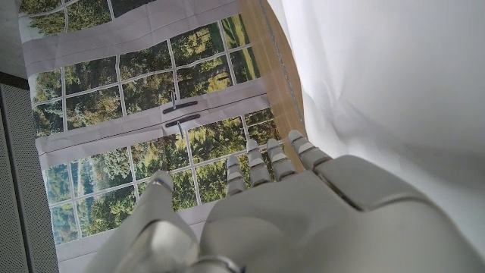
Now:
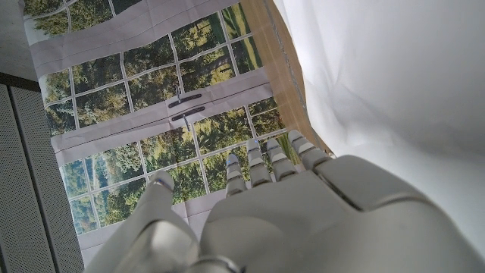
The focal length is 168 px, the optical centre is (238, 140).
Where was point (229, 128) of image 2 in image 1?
[224, 137]
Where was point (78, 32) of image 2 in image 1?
[74, 33]
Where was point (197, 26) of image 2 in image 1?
[196, 33]
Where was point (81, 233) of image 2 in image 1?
[60, 243]
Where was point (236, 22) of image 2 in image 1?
[236, 32]
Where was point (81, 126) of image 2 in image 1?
[69, 128]
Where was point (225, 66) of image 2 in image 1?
[223, 75]
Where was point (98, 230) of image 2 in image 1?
[79, 241]
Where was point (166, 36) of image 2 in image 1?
[164, 41]
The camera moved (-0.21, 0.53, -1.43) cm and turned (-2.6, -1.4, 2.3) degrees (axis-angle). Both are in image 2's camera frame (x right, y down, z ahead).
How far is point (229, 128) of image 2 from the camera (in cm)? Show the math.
Match in image 1: (224, 137)
Lens distortion: small
With the camera's turn undone = (224, 137) rotated by (2.6, 1.4, -2.3) degrees = (228, 130)
Disparity in y = 130 − 128 = 2 px, too small to triangulate
Depth by eye ≈ 57.9 cm
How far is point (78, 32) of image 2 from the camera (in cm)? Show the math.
Match in image 1: (74, 33)
Lens distortion: small, but non-square pixels can throw off triangulation
Depth by eye ≈ 67.9 cm
